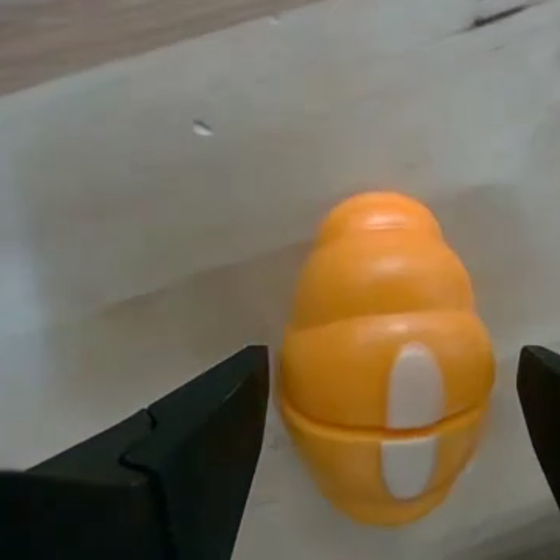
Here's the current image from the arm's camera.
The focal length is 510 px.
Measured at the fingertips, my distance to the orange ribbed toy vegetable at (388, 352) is 24mm.
